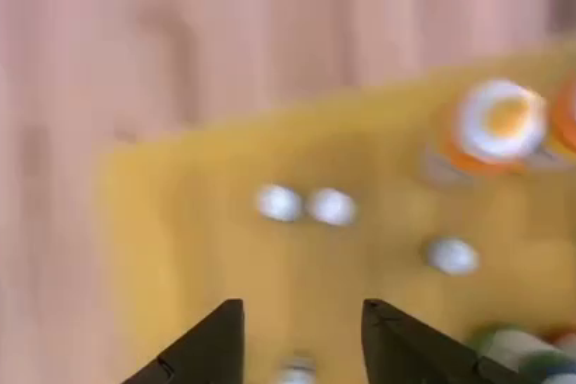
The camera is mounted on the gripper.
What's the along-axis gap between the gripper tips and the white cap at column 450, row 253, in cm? Around 11.5 centimeters.
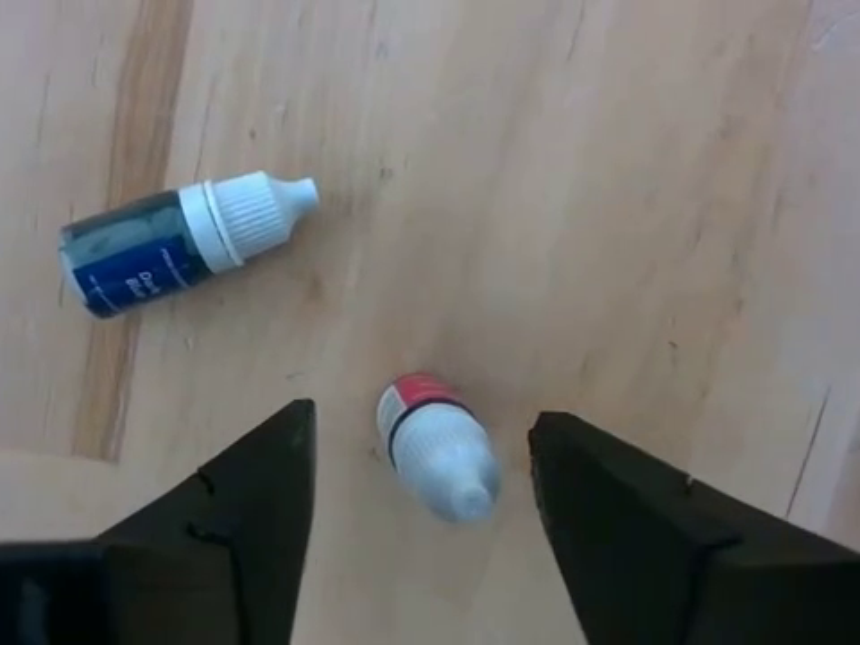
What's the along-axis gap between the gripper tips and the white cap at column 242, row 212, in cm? Around 1.3 centimeters.
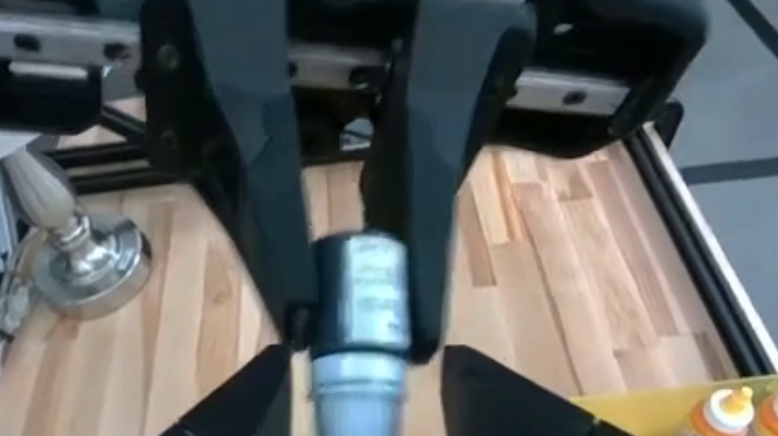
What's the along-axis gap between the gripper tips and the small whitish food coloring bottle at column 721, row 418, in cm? Around 25.7 centimeters.
